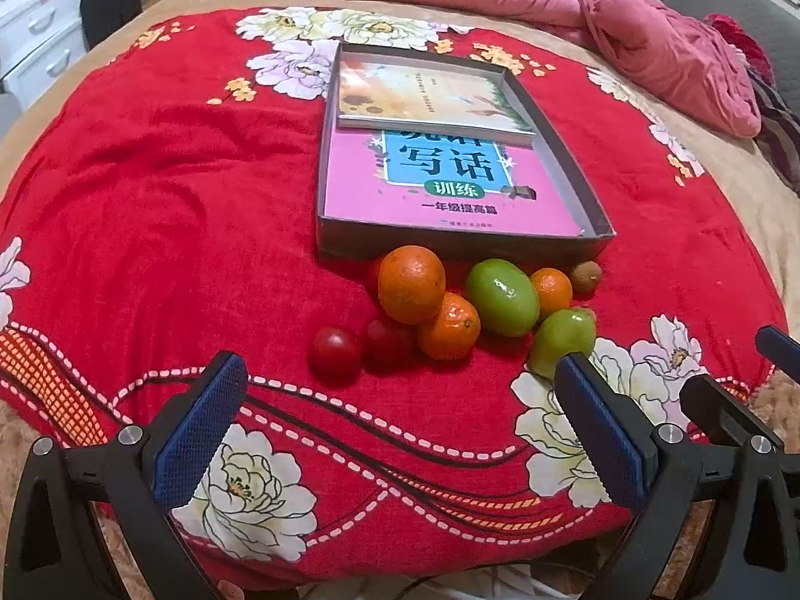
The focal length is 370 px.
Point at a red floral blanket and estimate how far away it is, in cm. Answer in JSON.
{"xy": [150, 240], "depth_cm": 21.7}
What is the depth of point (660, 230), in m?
0.32
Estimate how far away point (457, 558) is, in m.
0.15
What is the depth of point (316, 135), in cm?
31.4
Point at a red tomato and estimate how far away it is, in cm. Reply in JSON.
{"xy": [334, 356], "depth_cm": 18.7}
